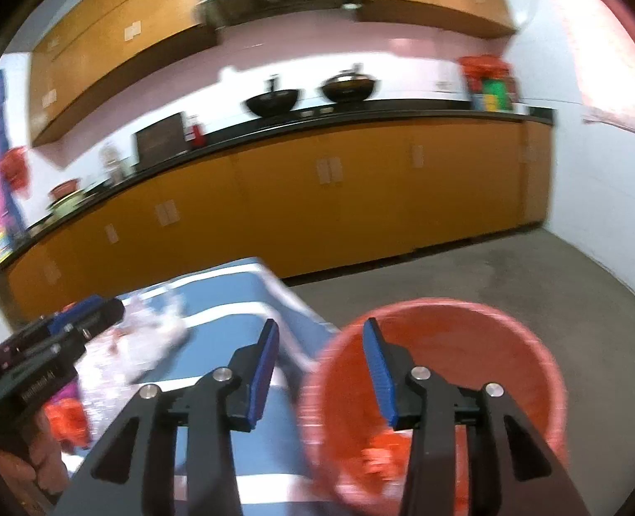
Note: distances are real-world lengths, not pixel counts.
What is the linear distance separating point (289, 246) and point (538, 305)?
1194 millimetres

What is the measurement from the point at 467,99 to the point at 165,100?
210.9 centimetres

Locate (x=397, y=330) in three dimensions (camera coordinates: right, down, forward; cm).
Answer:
(10.6, 9.6, 31.9)

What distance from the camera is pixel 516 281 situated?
37.54 inches

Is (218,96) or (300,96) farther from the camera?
(218,96)

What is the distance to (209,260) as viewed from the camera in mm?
1167

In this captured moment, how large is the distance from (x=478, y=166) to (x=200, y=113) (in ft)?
5.409

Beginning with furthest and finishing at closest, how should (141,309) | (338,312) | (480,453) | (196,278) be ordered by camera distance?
(338,312) → (196,278) → (141,309) → (480,453)

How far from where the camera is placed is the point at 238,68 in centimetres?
121.2

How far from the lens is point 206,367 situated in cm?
27.4

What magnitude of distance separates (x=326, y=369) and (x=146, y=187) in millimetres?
1164

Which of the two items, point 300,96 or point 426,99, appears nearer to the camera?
point 300,96

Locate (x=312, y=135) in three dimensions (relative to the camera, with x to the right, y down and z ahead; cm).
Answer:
(-2.3, -50.3, 96.5)

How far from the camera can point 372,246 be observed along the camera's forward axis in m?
1.230

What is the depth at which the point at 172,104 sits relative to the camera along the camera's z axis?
1251mm

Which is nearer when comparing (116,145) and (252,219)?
(252,219)

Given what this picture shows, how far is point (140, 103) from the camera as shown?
119.7 cm

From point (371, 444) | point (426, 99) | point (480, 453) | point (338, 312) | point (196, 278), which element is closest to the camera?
point (480, 453)

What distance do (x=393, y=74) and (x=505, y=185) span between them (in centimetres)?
98.4

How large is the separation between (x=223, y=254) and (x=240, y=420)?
1.184 meters

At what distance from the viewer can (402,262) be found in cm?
130.2

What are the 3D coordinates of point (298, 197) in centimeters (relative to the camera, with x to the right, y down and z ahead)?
(-8.1, -26.1, 108.0)

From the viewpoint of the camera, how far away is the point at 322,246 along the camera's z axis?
1.201 m
